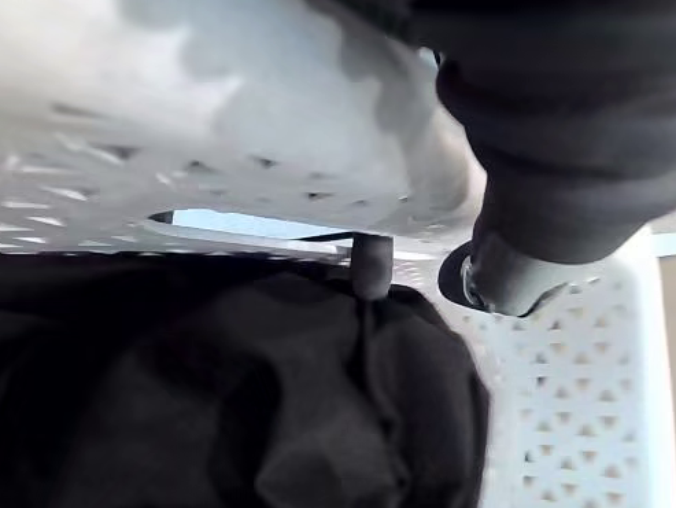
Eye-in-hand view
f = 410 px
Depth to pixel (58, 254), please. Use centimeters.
11.5
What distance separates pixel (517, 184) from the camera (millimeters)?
66
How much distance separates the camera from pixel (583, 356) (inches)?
6.8
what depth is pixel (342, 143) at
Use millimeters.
71
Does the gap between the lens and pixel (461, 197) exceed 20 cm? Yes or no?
No.
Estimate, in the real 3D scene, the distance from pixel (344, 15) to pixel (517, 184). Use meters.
0.037
